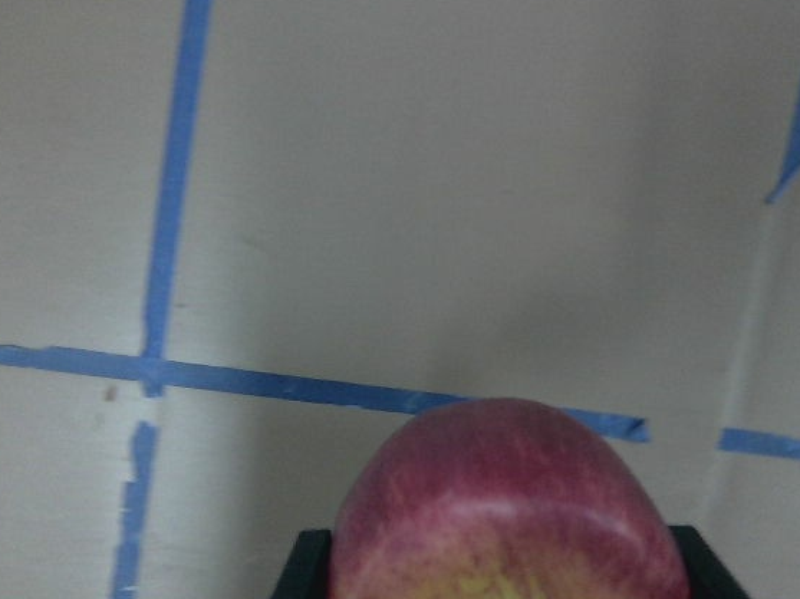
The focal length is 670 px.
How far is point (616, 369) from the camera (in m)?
0.277
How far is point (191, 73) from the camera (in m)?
0.254
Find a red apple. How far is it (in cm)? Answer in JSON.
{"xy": [497, 533], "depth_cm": 12.9}
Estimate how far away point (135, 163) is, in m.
0.257
